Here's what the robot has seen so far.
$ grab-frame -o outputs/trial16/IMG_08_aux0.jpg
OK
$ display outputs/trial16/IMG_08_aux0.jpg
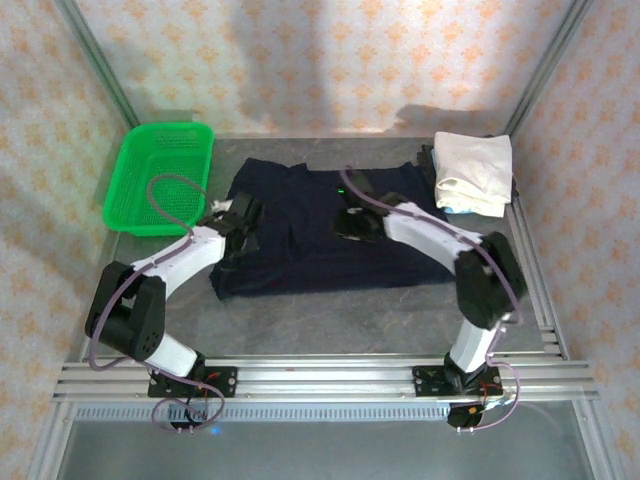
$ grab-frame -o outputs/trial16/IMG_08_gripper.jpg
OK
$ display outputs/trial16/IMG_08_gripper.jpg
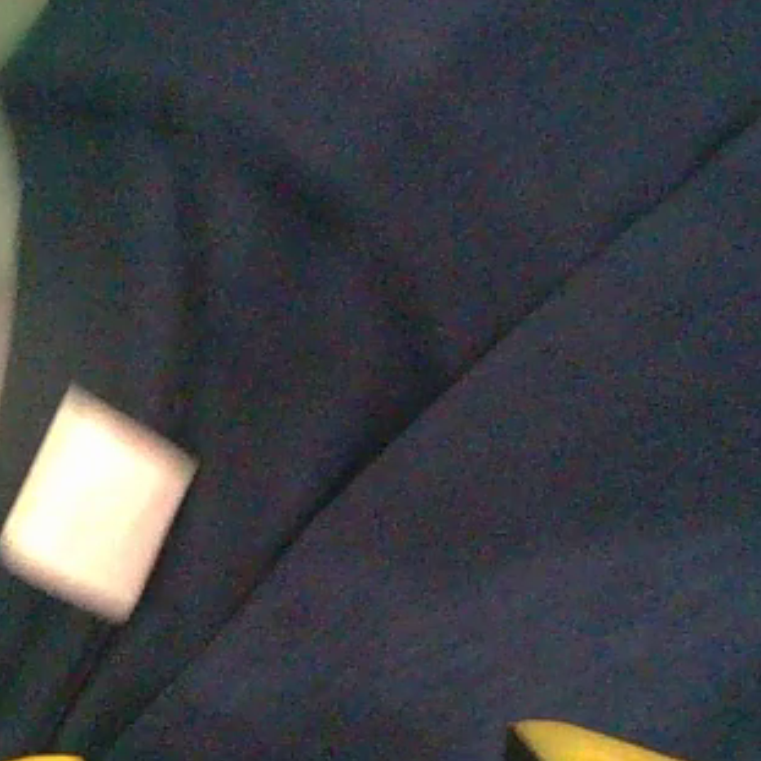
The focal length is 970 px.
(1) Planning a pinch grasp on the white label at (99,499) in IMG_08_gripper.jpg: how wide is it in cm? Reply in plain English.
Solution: Maybe 2.4 cm.
